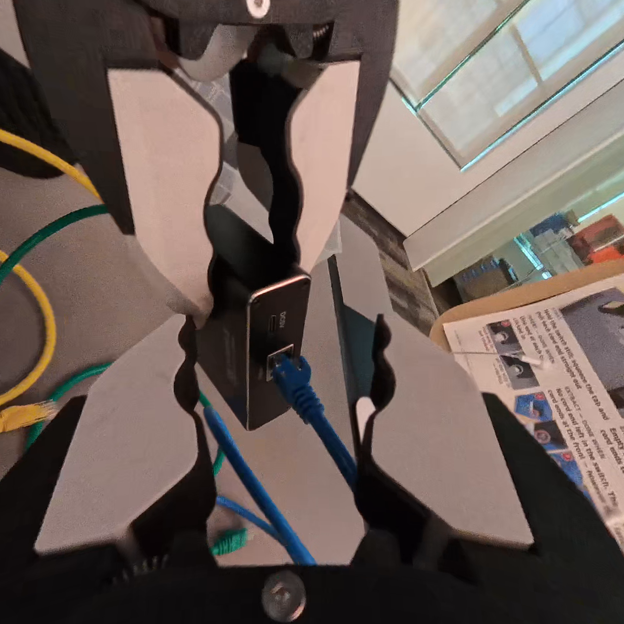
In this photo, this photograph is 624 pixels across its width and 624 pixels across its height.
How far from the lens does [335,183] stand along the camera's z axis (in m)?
0.137

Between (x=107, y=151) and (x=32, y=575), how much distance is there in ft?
0.291

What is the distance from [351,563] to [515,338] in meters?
0.413

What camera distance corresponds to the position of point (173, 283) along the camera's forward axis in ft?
0.399

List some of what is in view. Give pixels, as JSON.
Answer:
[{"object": "blue ethernet cord", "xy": [306, 401]}]

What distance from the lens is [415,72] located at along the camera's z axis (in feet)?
9.082

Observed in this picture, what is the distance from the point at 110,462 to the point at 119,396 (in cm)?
2.0

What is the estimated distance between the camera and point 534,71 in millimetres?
2866

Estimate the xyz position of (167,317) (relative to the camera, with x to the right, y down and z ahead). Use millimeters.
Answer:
(-140, 6, 350)

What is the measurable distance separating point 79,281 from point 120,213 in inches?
9.79

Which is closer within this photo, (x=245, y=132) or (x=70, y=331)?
(x=245, y=132)

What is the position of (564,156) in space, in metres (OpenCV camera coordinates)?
(1.853, -1.137, 2.972)

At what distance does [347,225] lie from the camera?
80.0cm

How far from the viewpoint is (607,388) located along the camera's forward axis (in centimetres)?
34.9

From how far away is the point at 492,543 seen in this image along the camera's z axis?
60 mm

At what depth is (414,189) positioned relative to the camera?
11.152ft

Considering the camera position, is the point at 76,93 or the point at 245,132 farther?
the point at 245,132

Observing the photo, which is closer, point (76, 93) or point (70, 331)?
point (76, 93)
